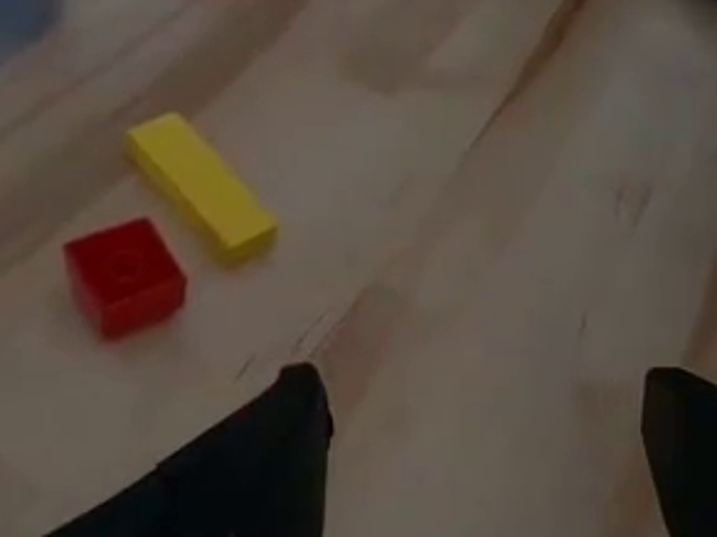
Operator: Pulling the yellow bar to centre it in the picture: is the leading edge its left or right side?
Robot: right
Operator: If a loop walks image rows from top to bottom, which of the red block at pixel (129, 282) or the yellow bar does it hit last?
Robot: the red block
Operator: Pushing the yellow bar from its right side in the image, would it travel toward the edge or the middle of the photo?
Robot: the edge
